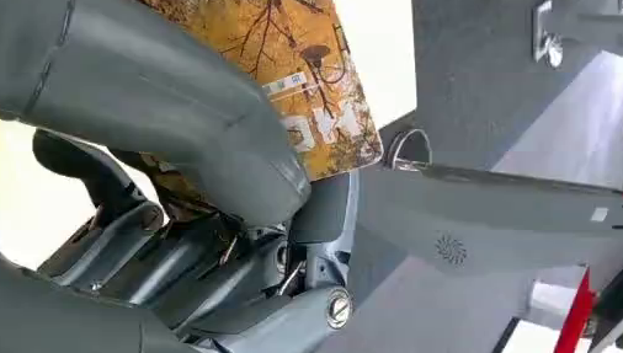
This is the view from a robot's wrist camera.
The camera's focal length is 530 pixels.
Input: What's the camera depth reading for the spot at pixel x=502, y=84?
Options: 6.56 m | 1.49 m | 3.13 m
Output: 3.13 m
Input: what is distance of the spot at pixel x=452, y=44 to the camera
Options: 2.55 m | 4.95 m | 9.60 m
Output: 2.55 m
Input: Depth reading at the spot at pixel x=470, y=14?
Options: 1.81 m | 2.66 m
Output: 2.66 m
